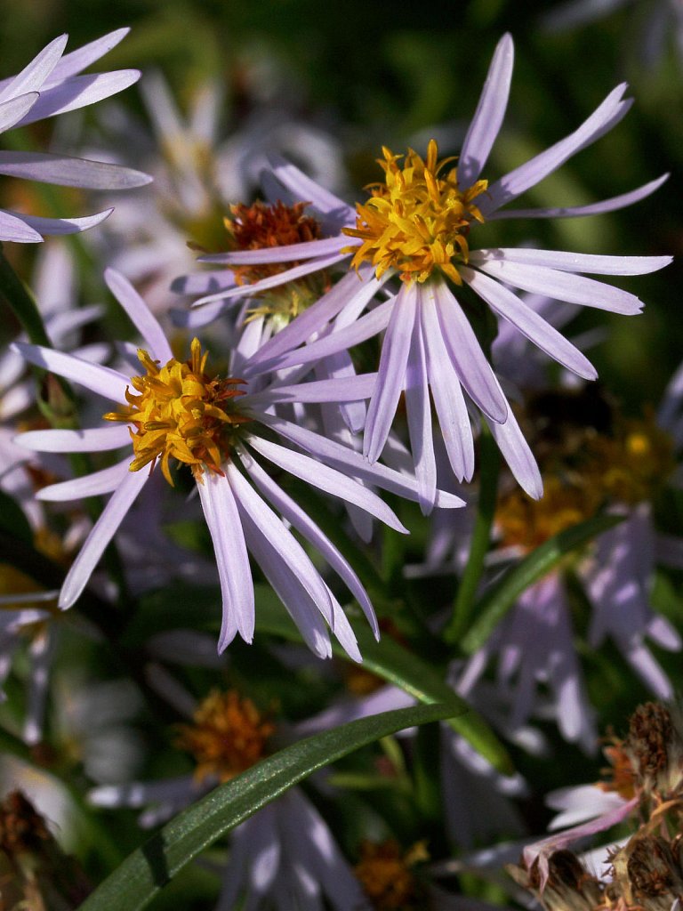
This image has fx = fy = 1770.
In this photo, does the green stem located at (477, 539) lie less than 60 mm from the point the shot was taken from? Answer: no
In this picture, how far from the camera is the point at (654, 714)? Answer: About 129 mm.
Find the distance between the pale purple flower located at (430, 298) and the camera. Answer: 132 mm, roughly.
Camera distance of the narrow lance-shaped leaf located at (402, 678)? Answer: Around 132 mm.
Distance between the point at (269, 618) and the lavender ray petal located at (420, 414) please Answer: Around 21 mm, point to point.
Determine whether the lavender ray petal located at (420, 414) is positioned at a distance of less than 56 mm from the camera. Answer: no
